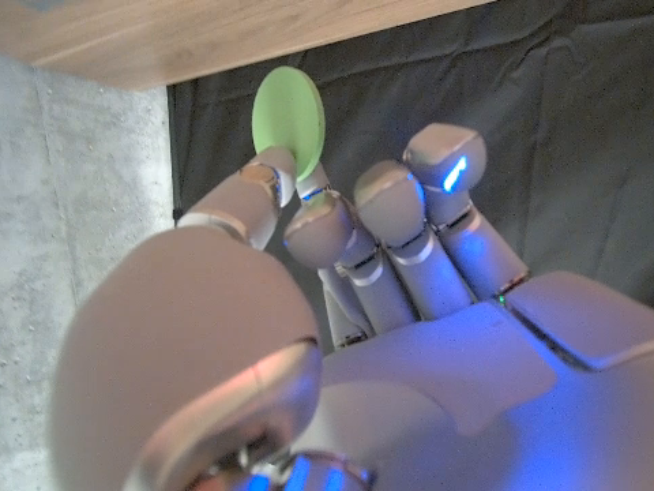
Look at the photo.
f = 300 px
### How far from the camera would you say the spot at [651, 47] is? Tell me briefly.
The spot at [651, 47] is at a depth of 34.7 centimetres.

### Where along the depth axis is the spot at [641, 284], counting from the camera? Use a full sentence.
The spot at [641, 284] lies at roughly 38.7 centimetres from the camera.

### Compare the spot at [553, 158] with the spot at [345, 299]: which one is closer to the camera? Use a full sentence.
Comparing the spot at [553, 158] and the spot at [345, 299], the smaller distance from the camera belongs to the spot at [345, 299].

